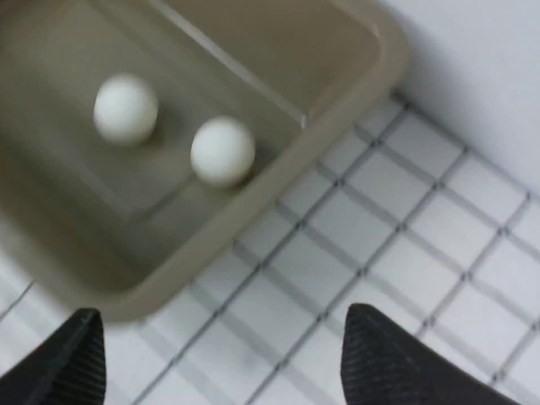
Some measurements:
The camera sees the ball at pixel (x=223, y=145) at a depth of 30.1 centimetres.
The physical width of the ball at pixel (x=223, y=145) comes out to 3.8 centimetres.
